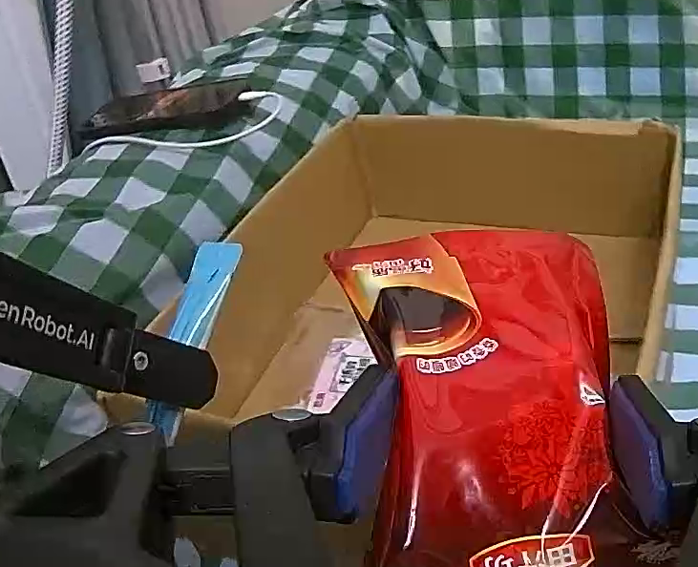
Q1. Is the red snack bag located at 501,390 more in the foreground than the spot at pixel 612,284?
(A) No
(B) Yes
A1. B

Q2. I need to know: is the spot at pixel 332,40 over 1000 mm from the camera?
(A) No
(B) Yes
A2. A

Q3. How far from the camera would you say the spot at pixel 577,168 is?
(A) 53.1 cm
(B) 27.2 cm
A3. A

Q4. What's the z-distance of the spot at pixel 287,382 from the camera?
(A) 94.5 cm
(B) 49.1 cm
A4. B

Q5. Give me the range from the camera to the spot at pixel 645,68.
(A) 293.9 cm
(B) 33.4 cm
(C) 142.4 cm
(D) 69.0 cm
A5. D

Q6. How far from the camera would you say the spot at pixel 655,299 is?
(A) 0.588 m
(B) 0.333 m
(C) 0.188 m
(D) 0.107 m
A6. B

